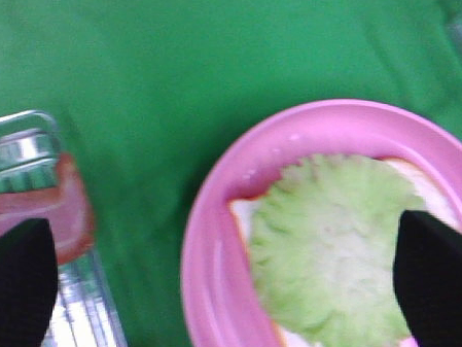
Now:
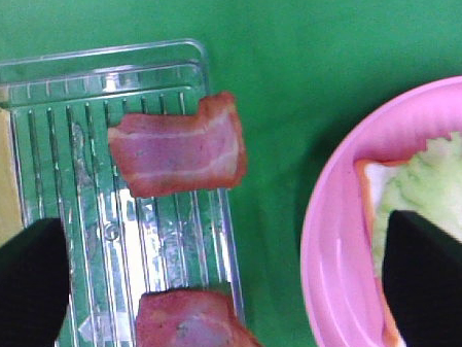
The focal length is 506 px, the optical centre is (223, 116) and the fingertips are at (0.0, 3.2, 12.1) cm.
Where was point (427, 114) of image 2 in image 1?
[281, 145]
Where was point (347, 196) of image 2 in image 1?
[224, 236]
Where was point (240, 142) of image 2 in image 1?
[87, 202]
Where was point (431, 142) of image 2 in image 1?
[284, 170]
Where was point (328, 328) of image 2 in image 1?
out of view
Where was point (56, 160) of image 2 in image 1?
out of view
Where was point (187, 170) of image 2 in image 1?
[61, 241]
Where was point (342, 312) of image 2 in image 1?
out of view
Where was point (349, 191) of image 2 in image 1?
[225, 231]
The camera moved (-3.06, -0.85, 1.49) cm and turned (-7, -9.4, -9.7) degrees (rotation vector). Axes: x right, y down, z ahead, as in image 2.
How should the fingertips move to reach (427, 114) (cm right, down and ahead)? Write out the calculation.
Match in image 1: (281, 145)
Lens distortion: small
Without the rotation = (281, 145) rotated by (7, 9.4, 9.7) degrees = (366, 100)
Parallax in x = 366 - 427 = -61 px
Pixels from centre = 366 - 223 = 143 px
Depth = (focal length · move right - pixels from centre · move ahead) / parallax = (506 · (-3.06) - 143 · 1.49) / (-61) = (-1548.36 - 213.07) / (-61) = -1761.43 / (-61) = 28.9 cm
Right of the camera = (x - centre x) · depth / focal length = (427 - 223) · 28.9 / 506 = 11.7 cm
Down from the camera = (y - centre y) · depth / focal length = (114 - 116) · 28.9 / 506 = -0.1 cm
Offset = (right, down, depth) - fingertips = (11.7, -0.1, 28.9) - (0.0, 3.2, 12.1) = (11.7, -3.3, 16.8) cm
Between the fingers? no
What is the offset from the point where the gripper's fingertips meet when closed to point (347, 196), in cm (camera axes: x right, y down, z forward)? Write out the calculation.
Match in image 1: (224, 236)
Lens distortion: small
Without the rotation = (224, 236) rotated by (7, 9.4, 9.7) degrees = (292, 179)
Parallax in x = 292 - 347 = -55 px
Pixels from centre = 292 - 223 = 69 px
Depth = (focal length · move right - pixels from centre · move ahead) / parallax = (506 · (-3.06) - 69 · 1.49) / (-55) = (-1548.36 - 102.81) / (-55) = -1651.17 / (-55) = 30.0 cm
Right of the camera = (x - centre x) · depth / focal length = (347 - 223) · 30.0 / 506 = 7.4 cm
Down from the camera = (y - centre y) · depth / focal length = (196 - 116) · 30.0 / 506 = 4.7 cm
Offset = (right, down, depth) - fingertips = (7.4, 4.7, 30.0) - (0.0, 3.2, 12.1) = (7.4, 1.5, 17.9) cm
Between the fingers? no
